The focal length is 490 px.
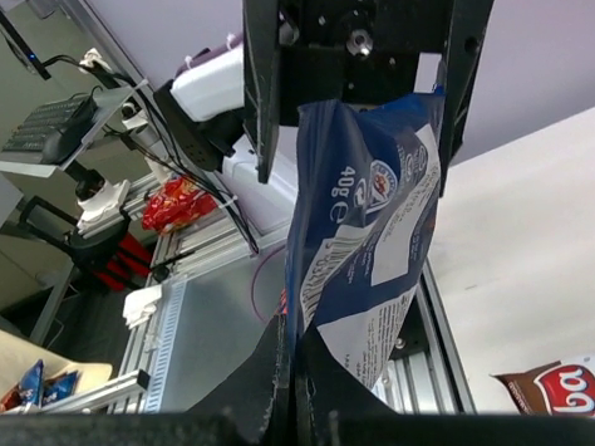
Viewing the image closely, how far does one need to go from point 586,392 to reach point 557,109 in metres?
0.589

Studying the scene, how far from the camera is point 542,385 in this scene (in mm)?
468

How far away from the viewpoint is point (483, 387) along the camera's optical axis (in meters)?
0.561

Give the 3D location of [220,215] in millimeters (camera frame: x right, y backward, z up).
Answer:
(-183, -1171, 17)

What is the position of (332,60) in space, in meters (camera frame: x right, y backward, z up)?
(0.020, -0.294, 0.094)

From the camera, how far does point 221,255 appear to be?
3.420 ft

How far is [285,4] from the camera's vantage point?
28.4cm

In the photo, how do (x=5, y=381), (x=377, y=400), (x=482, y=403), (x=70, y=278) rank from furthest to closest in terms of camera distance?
(x=70, y=278) → (x=5, y=381) → (x=482, y=403) → (x=377, y=400)

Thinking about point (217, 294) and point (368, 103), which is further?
point (217, 294)

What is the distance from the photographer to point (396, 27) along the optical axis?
28.1 cm

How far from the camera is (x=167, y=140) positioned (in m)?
0.873

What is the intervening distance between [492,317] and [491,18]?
46.2cm

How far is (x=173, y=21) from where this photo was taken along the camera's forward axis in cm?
77.0

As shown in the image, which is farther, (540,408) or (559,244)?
(559,244)

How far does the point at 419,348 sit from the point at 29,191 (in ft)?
8.625

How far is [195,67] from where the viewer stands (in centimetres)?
55.7

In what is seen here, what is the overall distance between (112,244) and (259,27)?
5.569 feet

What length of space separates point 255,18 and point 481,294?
52.1 centimetres

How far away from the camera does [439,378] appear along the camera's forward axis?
596mm

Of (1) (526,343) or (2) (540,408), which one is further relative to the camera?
(1) (526,343)

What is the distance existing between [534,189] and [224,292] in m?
0.573

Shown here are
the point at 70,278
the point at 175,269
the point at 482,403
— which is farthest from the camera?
the point at 70,278

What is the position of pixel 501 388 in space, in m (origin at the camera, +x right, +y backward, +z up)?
(0.234, -0.550, -0.190)
